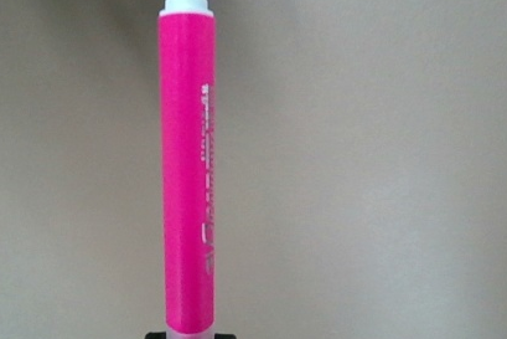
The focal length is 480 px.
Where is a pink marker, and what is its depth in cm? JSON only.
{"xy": [186, 22], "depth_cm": 12.1}
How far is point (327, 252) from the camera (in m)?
0.45
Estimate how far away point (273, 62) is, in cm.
34.1
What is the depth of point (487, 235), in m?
0.43
